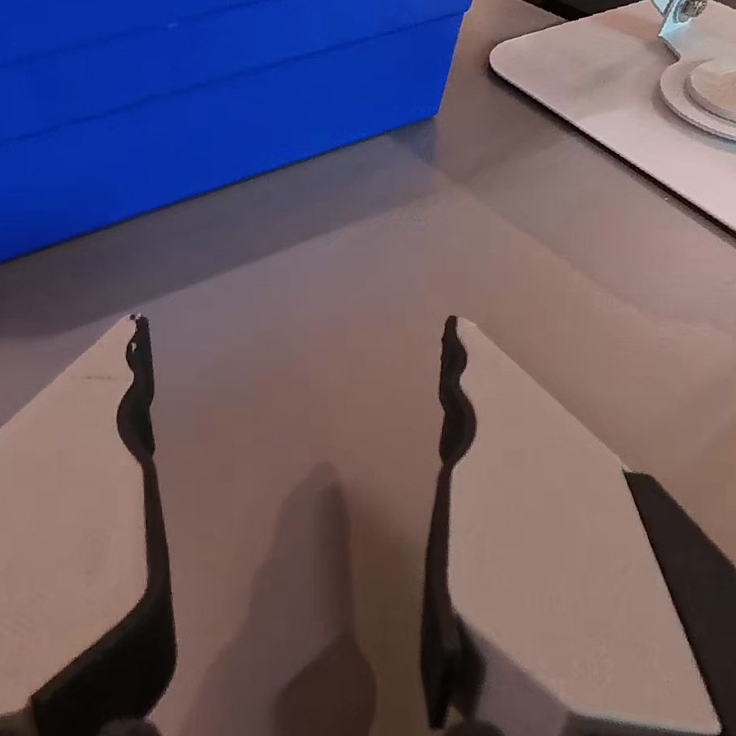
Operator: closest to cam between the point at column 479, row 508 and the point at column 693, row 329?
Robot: the point at column 479, row 508
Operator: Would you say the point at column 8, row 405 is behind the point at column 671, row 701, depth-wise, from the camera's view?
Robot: yes
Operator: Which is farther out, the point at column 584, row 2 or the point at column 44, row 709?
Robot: the point at column 584, row 2
